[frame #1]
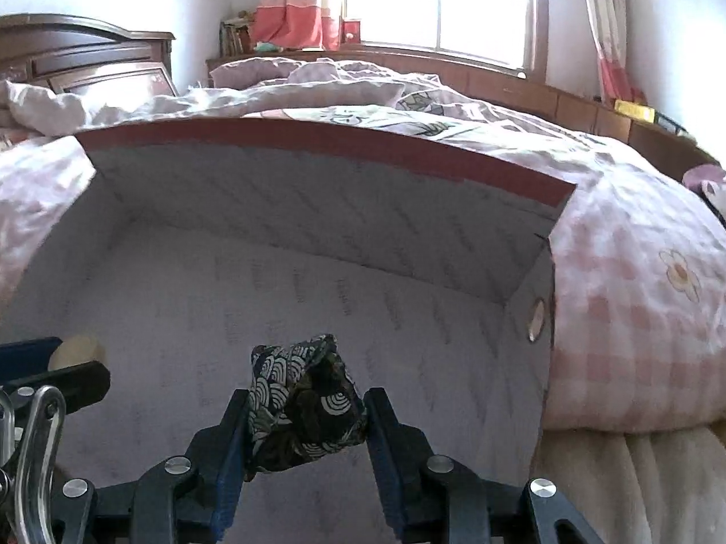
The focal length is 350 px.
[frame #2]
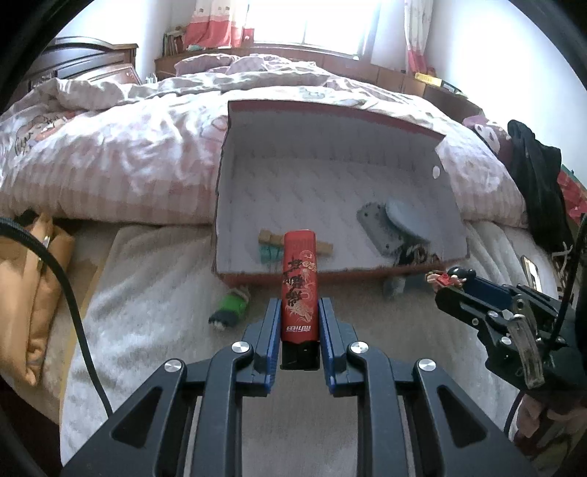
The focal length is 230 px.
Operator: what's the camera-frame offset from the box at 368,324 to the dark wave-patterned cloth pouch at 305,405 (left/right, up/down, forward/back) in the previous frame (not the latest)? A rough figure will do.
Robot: 31 mm left; 18 mm down; 86 mm back
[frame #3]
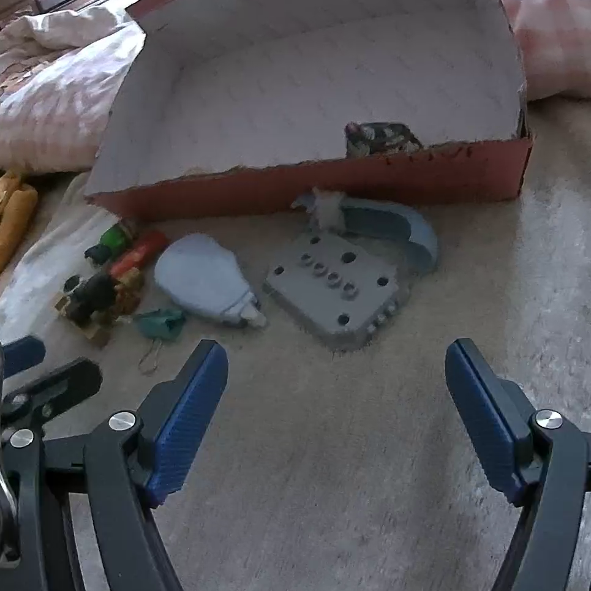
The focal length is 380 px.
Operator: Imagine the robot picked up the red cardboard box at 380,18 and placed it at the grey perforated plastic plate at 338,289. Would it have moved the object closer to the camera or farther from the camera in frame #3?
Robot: Closer
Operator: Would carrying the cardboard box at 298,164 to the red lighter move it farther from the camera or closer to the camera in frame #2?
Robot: Closer
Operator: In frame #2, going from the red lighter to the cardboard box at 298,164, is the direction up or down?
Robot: Up
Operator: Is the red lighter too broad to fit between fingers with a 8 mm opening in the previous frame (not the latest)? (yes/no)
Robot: Yes
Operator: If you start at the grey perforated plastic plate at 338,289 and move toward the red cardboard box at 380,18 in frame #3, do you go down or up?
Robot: Up
